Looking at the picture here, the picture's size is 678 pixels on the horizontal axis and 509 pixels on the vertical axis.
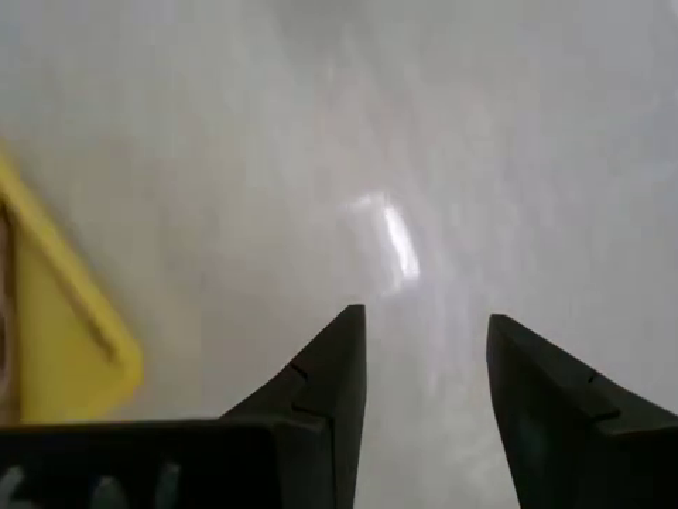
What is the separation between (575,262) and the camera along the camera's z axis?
229mm

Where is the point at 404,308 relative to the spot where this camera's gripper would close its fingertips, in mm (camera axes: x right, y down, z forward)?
(9, 7, 111)

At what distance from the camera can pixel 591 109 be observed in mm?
246

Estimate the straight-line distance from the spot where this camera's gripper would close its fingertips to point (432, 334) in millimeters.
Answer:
114

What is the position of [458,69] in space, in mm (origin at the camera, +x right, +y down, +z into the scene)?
(65, -100, 242)

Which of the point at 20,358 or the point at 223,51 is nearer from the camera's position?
the point at 20,358

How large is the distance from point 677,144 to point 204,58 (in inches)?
10.43

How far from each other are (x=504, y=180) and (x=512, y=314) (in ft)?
0.230

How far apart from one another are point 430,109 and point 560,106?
7.6 centimetres

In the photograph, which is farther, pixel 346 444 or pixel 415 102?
pixel 415 102

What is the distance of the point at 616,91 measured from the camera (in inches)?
9.80

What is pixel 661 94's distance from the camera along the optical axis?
0.252m

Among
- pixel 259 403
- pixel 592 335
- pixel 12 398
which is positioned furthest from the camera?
pixel 592 335

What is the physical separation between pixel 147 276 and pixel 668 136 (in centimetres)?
28.9

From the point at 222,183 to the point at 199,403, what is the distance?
99 millimetres

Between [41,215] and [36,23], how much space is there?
9.1 centimetres

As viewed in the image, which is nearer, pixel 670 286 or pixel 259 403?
pixel 259 403

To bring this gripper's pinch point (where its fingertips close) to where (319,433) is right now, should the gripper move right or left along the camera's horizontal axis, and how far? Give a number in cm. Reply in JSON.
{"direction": "left", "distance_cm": 2.5}

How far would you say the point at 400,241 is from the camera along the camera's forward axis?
8.78 inches

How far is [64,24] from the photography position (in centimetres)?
22.6

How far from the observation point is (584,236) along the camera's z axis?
23.2cm

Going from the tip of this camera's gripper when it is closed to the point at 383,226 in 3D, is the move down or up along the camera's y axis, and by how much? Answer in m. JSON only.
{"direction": "up", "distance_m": 0.033}

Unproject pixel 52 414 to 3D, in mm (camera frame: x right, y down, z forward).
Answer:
(-112, 64, 193)

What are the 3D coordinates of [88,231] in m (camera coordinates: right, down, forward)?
(-0.108, -0.010, 0.212)

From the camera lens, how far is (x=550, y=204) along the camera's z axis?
0.764 ft

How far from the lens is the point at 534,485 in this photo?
7.5 cm

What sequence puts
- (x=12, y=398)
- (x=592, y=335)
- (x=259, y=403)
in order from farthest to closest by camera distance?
(x=592, y=335) > (x=12, y=398) > (x=259, y=403)
